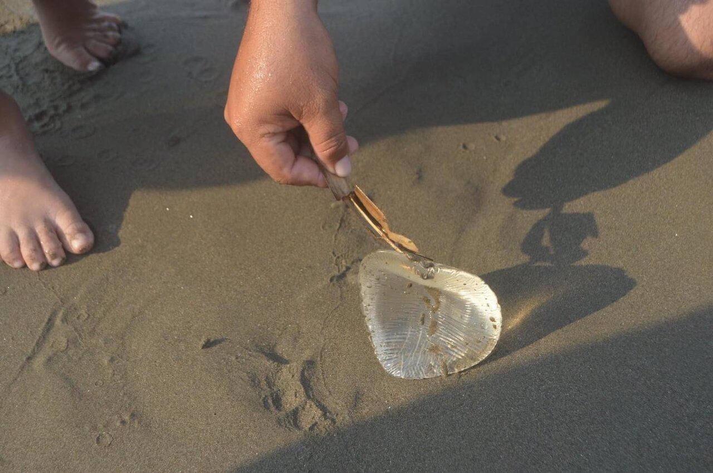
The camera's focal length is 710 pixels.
- Not the length, the width: how wide is the clear jelly-like object at <427, 316>?
A) 0.07 m
B) 0.14 m
- B
- What's the camera depth reading for the clear jelly-like object at <427, 316>?
A) 1.12 m
B) 0.66 m
- B
